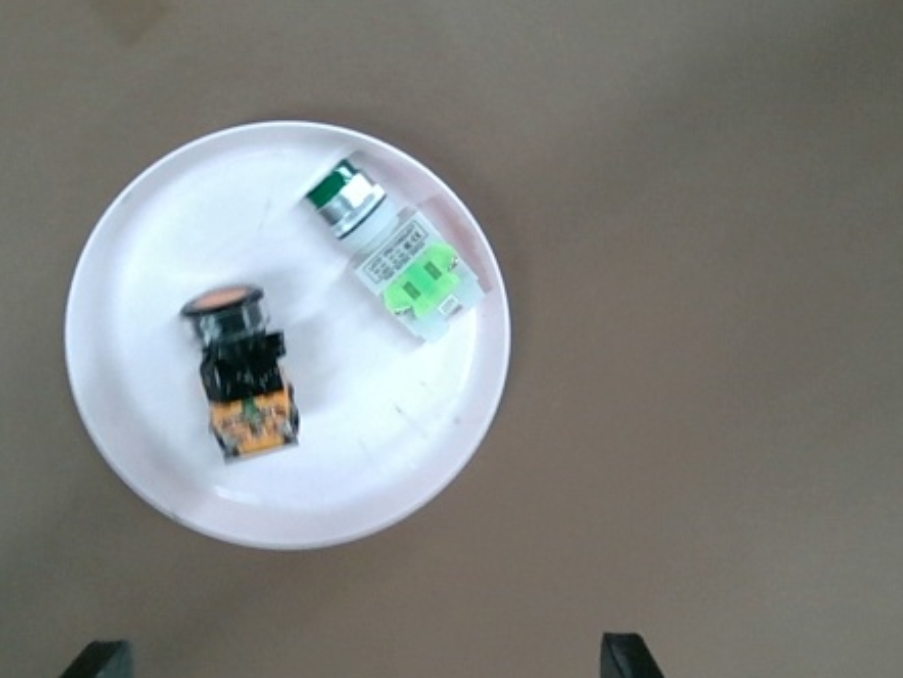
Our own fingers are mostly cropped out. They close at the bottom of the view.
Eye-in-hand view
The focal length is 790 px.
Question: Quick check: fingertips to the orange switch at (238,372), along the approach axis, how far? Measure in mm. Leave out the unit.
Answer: 162

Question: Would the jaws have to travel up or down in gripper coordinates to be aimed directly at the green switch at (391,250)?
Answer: up

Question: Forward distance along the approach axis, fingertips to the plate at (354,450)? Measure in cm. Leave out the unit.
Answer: 20

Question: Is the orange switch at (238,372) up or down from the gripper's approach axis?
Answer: up

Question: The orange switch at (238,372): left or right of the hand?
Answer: left

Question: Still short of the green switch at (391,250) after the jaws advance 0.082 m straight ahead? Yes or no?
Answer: yes

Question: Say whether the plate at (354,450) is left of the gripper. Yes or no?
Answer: yes

